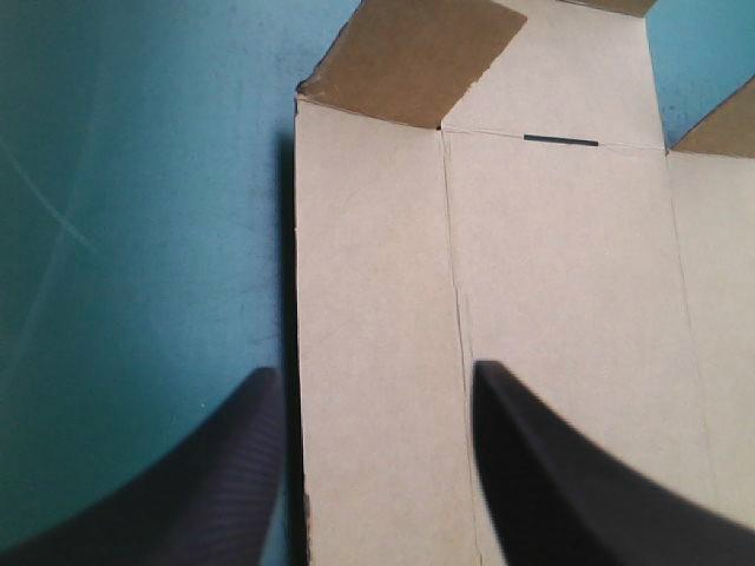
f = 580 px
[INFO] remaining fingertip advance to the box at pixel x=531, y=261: 24.4 cm
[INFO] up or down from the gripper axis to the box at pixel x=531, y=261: Down
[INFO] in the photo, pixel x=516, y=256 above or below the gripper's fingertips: Above
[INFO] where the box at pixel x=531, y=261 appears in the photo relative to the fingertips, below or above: Above
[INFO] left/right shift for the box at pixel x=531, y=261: Right: 10.2 cm
